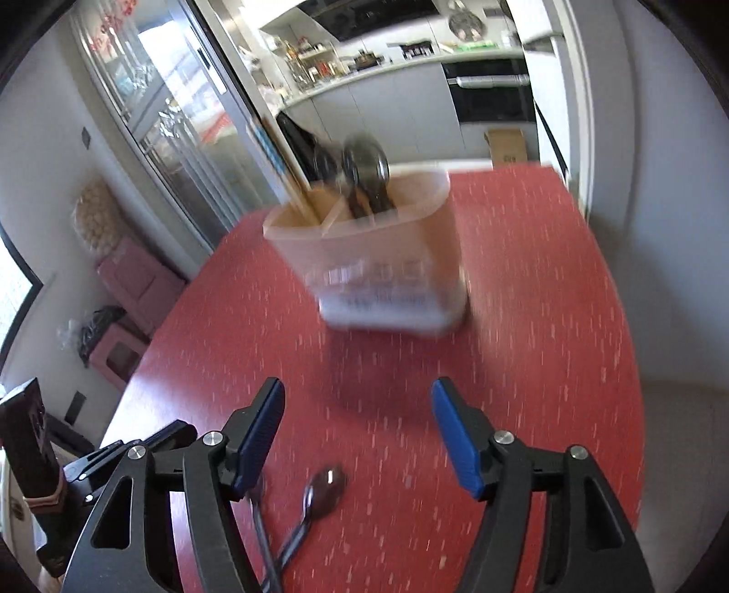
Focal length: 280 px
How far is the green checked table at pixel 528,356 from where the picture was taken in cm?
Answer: no green checked table visible
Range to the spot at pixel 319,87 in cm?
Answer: around 157.8 centimeters
